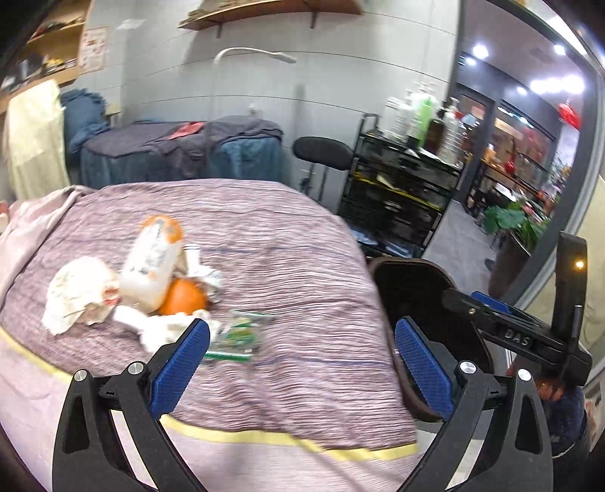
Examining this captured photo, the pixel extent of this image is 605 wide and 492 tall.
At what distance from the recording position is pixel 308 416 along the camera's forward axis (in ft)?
0.471

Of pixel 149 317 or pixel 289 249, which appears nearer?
pixel 149 317

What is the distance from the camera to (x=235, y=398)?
0.162 meters

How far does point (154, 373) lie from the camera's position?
2.45 inches

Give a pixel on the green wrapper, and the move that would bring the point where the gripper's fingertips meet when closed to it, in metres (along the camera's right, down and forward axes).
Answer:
(236, 335), offset (-0.069, 0.048, 0.091)

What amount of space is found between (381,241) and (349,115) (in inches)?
27.32

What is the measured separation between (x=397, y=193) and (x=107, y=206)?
80.1 centimetres

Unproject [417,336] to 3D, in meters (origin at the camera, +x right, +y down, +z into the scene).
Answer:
(0.050, 0.036, 0.089)

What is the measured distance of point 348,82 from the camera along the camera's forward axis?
922 millimetres

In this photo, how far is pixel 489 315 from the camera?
12.3 centimetres

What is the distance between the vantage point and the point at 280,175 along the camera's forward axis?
46.95 inches

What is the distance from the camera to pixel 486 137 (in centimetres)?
269.1

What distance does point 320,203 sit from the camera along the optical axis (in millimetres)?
1179

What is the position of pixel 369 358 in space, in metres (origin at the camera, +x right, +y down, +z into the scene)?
(0.063, 0.100, 0.200)

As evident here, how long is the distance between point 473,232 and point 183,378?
3.494 meters

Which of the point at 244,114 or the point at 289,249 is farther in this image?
the point at 244,114

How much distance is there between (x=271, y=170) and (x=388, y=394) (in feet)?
3.525

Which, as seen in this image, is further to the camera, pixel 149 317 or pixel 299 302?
pixel 299 302
